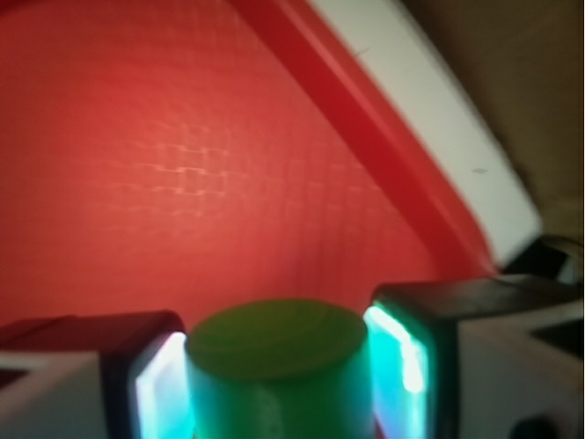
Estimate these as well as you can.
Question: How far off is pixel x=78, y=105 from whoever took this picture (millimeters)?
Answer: Approximately 117 millimeters.

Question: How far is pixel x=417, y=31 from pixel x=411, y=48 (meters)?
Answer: Approximately 0.009 meters.

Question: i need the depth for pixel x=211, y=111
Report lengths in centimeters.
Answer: Approximately 12.4 centimeters.

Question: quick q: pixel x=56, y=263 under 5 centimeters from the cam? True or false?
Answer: False.

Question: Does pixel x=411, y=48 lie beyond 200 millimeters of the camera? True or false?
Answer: False.

